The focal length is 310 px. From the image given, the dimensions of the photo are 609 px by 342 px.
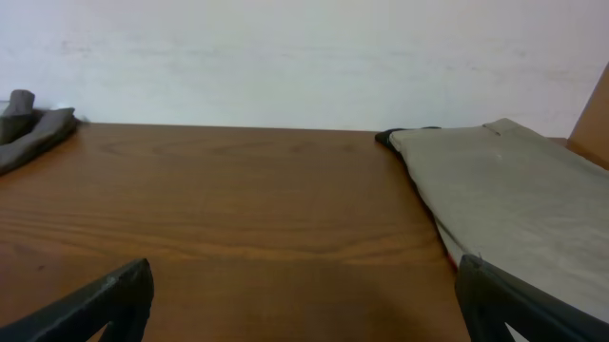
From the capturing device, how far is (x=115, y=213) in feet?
1.236

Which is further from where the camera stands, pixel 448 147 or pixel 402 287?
pixel 448 147

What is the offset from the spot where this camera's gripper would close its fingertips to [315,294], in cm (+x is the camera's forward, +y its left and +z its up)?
(19.3, -1.3, -8.2)

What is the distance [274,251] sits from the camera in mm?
333

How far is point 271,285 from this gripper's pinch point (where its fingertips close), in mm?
215

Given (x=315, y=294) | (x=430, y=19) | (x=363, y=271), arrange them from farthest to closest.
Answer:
1. (x=430, y=19)
2. (x=363, y=271)
3. (x=315, y=294)

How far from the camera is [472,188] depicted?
1.209 ft

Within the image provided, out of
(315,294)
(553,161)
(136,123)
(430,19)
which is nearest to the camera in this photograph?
(315,294)

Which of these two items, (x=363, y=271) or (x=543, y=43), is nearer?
(x=363, y=271)

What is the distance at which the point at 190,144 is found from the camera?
53.7cm

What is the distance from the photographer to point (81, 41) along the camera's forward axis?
0.528 meters

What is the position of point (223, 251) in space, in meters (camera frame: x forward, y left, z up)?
(0.329, 0.084, -0.087)

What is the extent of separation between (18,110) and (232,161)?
1.220ft

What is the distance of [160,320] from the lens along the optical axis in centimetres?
25.9

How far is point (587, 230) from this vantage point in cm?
30.7

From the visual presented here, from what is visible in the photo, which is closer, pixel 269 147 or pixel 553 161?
pixel 553 161

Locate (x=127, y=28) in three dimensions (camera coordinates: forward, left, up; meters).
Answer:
(0.516, 0.293, 0.240)

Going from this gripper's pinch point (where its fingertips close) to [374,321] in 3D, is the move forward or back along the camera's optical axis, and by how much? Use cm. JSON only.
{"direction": "forward", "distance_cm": 17.0}

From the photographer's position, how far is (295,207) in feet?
1.309

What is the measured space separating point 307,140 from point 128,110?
351mm

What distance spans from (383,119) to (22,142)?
0.605 meters

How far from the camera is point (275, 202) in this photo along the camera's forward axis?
1.337 feet

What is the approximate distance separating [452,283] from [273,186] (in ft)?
0.813

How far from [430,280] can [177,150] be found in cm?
42.4

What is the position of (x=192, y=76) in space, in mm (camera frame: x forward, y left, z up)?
(556, 197, 169)

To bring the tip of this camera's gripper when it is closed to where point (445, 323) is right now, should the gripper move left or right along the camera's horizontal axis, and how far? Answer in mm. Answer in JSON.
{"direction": "right", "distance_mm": 124}

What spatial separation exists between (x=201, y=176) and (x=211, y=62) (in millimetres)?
218
